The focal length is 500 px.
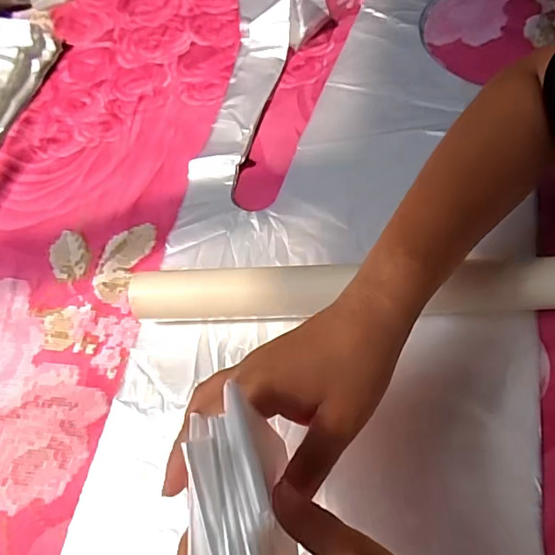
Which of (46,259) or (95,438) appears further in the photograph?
(46,259)

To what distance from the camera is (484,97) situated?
317 millimetres

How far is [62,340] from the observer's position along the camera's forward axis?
42.4 cm

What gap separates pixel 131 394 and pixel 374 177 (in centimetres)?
27.2

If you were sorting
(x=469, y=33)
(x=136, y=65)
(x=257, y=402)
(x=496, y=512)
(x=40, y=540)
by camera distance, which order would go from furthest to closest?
(x=136, y=65) → (x=469, y=33) → (x=40, y=540) → (x=496, y=512) → (x=257, y=402)

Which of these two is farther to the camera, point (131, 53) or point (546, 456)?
point (131, 53)

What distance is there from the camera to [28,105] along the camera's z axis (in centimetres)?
56.1

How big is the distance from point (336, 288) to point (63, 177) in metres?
0.299

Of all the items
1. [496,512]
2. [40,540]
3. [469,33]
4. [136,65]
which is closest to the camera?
[496,512]

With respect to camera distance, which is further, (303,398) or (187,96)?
(187,96)

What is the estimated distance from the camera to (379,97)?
0.494 meters

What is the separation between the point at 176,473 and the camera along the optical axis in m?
0.249

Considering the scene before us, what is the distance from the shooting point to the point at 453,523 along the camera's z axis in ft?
0.988

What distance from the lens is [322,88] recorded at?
1.708 feet

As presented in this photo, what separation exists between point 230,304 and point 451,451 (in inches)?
7.59

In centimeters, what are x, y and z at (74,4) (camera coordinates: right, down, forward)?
(-22.1, -30.2, 62.6)

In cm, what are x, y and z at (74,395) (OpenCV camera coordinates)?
(-15.1, 9.2, 39.8)

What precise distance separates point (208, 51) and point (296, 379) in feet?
1.445

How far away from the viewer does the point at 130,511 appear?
34.6cm

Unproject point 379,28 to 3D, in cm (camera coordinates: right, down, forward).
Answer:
(11.0, -26.0, 53.6)

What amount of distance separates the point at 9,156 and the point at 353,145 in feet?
1.070

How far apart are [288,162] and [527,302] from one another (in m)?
0.248

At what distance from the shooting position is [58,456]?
376 millimetres
